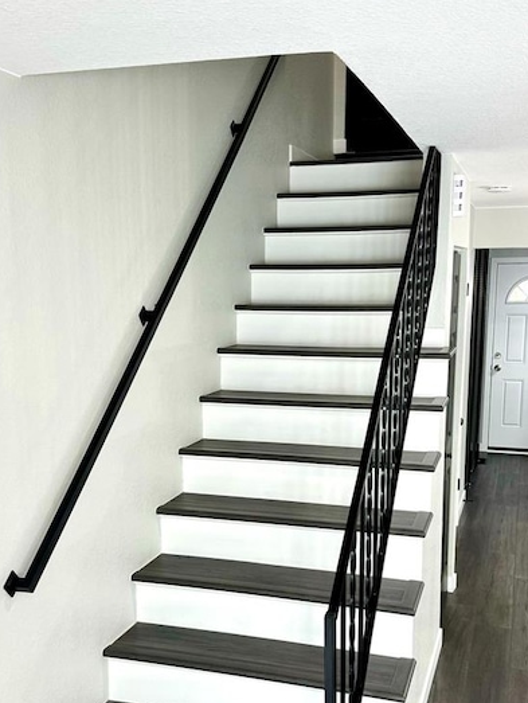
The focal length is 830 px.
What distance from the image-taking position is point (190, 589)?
2.98 m

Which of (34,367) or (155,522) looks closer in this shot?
(34,367)

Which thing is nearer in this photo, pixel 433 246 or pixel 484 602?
pixel 433 246

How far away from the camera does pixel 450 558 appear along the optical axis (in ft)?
15.9

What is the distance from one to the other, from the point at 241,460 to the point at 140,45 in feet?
6.11

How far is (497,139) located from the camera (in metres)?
3.42

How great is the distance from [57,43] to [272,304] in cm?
244

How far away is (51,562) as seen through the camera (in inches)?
97.3

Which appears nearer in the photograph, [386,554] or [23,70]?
[23,70]

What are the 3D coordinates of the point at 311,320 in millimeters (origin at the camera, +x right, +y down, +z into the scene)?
(229, -146, 4067)

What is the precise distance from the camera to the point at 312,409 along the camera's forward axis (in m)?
3.57

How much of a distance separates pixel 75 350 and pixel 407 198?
2.49 metres

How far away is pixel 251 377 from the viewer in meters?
3.91

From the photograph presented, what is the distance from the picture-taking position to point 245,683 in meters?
2.68

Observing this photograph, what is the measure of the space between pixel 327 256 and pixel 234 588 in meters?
2.14

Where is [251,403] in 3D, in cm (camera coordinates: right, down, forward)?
(-5, 23, 362)

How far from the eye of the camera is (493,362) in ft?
29.1

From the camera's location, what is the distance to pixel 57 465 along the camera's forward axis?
8.19ft

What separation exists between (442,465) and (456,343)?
104 centimetres

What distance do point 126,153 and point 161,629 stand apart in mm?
1711

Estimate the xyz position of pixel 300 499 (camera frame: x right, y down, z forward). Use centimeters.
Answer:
(15, 61, 335)

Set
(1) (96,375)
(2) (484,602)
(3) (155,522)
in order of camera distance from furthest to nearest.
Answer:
(2) (484,602)
(3) (155,522)
(1) (96,375)

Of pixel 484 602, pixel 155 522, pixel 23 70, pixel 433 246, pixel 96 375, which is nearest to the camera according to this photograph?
pixel 23 70
